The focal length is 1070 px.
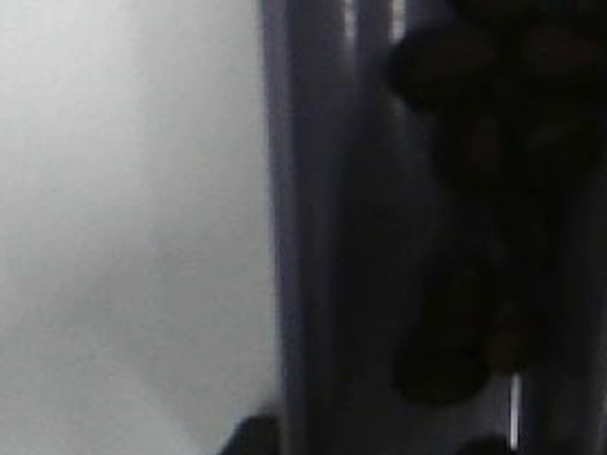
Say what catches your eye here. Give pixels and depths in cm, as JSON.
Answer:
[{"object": "dustpan handle", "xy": [356, 283], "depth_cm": 11.1}]

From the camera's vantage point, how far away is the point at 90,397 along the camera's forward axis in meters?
0.13

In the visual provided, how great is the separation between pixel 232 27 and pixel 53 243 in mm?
31

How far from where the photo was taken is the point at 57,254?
121 millimetres

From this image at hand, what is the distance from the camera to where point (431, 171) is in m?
0.10

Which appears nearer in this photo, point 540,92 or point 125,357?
point 540,92

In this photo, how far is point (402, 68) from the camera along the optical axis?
0.10m

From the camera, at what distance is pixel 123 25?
11.1cm

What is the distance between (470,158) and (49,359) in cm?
5.6

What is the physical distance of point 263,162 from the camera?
0.12m

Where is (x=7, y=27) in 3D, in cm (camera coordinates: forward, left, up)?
(11.1, 2.9, 2.0)

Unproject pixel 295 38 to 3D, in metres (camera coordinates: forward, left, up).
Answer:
(0.103, 0.001, 0.018)

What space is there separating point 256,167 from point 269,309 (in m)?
0.02

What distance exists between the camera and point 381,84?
0.10 m

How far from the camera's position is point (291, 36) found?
0.339ft

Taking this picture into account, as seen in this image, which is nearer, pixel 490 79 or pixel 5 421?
pixel 490 79

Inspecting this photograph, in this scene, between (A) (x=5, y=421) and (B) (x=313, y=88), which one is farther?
(A) (x=5, y=421)

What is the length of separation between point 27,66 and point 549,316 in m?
0.06
